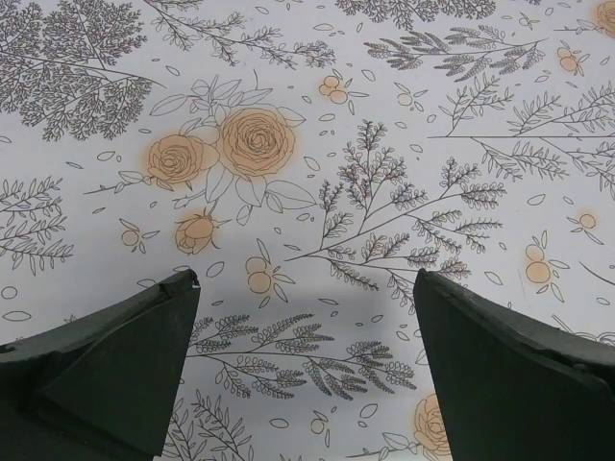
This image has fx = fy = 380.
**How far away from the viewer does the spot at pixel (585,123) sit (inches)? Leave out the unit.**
8.3

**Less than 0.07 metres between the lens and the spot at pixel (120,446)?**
no

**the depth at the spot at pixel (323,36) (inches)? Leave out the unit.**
8.2

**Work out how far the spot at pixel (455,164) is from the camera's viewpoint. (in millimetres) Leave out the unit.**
197

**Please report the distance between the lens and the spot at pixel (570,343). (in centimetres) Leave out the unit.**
7.3

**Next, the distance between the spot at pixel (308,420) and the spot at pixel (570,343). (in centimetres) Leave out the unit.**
11.8

